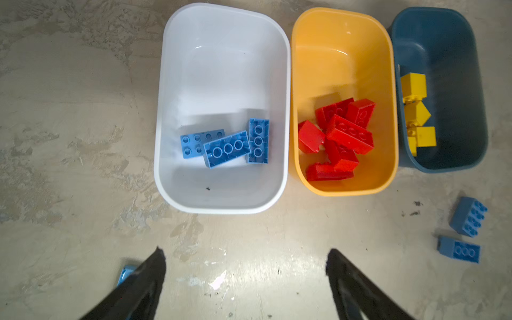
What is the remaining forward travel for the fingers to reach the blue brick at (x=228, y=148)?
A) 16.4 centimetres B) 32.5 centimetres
A

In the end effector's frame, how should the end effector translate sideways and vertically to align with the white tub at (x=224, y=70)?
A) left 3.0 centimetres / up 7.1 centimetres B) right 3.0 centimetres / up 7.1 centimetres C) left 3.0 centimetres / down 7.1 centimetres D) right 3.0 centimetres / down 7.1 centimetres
A

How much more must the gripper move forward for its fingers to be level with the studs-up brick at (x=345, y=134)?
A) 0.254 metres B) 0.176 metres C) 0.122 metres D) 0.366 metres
B

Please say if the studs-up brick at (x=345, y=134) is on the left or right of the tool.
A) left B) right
B

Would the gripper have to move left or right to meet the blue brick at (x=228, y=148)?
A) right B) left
B

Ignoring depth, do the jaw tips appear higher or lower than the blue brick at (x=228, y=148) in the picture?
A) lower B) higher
A

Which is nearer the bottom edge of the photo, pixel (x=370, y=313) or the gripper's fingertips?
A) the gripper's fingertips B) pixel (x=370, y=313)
B

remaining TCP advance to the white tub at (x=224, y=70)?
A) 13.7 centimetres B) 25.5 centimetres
B

